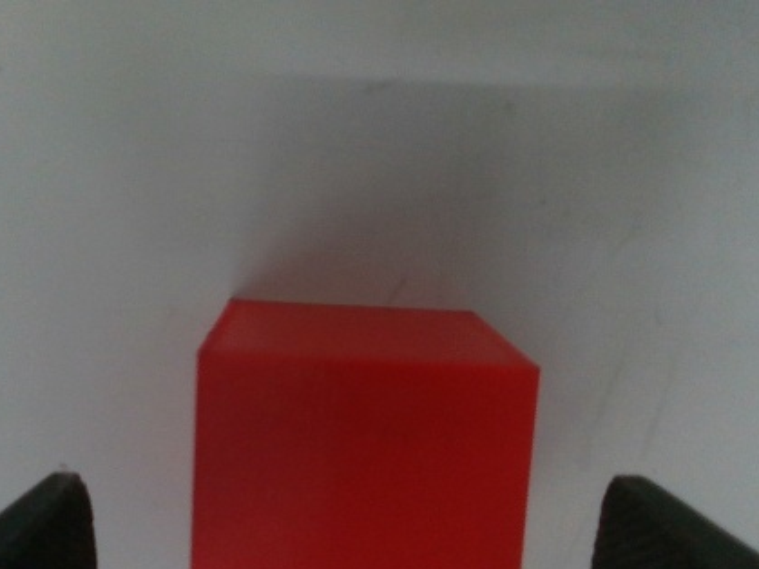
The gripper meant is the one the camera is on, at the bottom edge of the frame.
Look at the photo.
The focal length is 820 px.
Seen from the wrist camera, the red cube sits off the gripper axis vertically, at 8 mm up.
